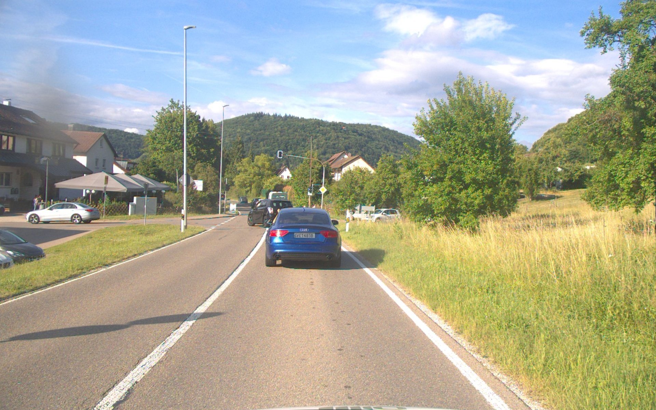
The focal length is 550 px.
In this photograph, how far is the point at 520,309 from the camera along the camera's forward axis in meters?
7.32

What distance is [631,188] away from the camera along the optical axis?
19032mm

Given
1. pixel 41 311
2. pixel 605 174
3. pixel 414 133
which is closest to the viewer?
pixel 41 311

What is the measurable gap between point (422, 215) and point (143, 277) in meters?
14.3

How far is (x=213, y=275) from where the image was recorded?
1146 cm

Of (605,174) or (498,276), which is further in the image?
(605,174)

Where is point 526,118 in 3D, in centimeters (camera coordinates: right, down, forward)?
(803, -329, 2298)

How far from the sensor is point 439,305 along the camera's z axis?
27.4ft

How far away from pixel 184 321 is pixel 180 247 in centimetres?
1152

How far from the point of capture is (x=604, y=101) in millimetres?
17418

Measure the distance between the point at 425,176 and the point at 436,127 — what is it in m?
2.10

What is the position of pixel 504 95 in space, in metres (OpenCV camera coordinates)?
(7.08, -4.20, 22.83)

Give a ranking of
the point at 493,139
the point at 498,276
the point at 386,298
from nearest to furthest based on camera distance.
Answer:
the point at 386,298 → the point at 498,276 → the point at 493,139

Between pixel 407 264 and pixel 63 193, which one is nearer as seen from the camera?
pixel 407 264

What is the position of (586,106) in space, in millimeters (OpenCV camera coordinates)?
(9443, -3390, 20566)

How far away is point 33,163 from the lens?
5327 cm

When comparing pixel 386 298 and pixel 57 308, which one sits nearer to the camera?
pixel 57 308

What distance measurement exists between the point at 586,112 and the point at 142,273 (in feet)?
54.8

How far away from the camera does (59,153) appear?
199 feet

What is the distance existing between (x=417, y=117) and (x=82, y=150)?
59761mm

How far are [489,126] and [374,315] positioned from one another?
17.1 meters

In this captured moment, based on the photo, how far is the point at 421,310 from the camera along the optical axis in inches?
319

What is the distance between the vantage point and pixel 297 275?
11.6 metres
